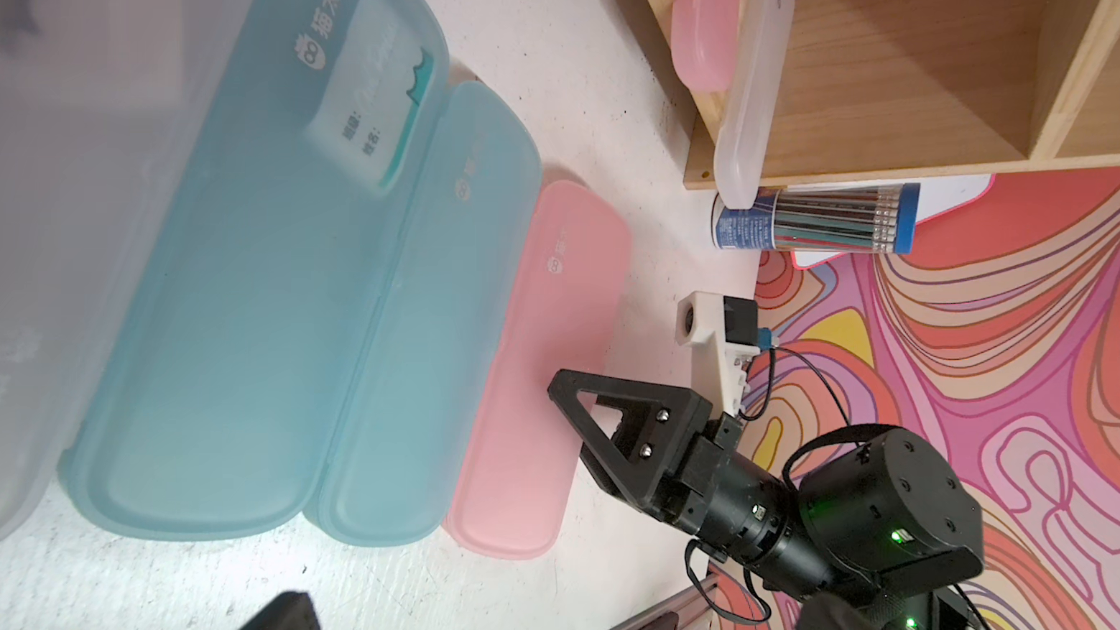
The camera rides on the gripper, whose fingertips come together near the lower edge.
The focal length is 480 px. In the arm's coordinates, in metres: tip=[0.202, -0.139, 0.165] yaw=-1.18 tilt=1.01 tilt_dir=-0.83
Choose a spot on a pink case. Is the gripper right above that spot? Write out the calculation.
Pink case: at (506, 513)
Spot straight below the gripper: (245, 460)
Offset right in the picture ≈ 0.143 m
Offset up in the picture ≈ -0.083 m
Picture right, in the arm's axes = (cos(yaw), sin(yaw)) = (cos(-1.18), sin(-1.18)) = (0.381, -0.925)
Picture up, in the arm's axes = (-sin(yaw), cos(yaw)) = (0.925, 0.381)
Move = offset right × picture right + offset up × picture up = 0.143 × (0.381, -0.925) + (-0.083) × (0.925, 0.381) = (-0.022, -0.164) m
Goal = tip + move = (0.202, -0.139) + (-0.022, -0.164) = (0.180, -0.303) m
Length of the move = √((-0.022)² + (-0.164)²) = 0.165 m
Lined up (within 0.02 m)? 0.165 ≥ 0.02, so no
